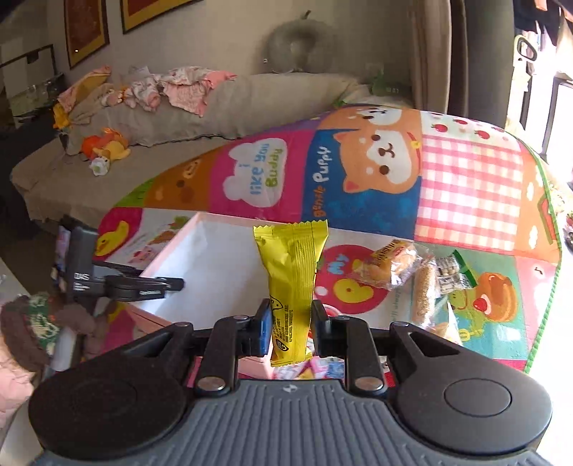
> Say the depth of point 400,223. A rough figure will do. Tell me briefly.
Approximately 416 mm.
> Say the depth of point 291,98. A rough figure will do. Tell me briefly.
Approximately 958 mm.
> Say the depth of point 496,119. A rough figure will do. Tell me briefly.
Approximately 599 mm.
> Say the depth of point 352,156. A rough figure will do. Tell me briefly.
Approximately 429 mm.
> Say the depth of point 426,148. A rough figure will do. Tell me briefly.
Approximately 389 mm.
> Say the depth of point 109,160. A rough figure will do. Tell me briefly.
Approximately 1103 mm.
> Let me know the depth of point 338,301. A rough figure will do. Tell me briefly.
It's about 352 mm away.
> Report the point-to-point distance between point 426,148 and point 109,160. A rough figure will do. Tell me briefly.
Looks like 1386 mm.
